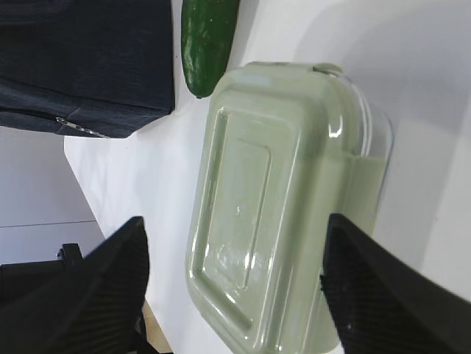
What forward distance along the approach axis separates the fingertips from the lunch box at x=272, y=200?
42 mm
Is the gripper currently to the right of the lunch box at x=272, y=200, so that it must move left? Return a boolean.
false
